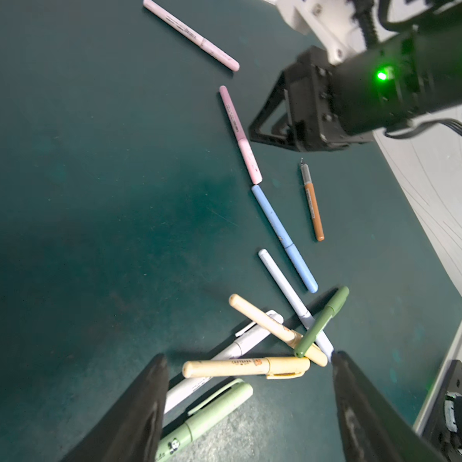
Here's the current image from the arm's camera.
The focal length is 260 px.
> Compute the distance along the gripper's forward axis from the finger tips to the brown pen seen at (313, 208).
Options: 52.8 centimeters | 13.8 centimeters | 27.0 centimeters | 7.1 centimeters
27.0 centimeters
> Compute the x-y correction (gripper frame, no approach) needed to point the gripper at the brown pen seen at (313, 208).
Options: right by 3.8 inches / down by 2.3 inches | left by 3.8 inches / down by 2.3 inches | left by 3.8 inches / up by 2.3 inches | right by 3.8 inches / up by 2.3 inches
right by 3.8 inches / down by 2.3 inches
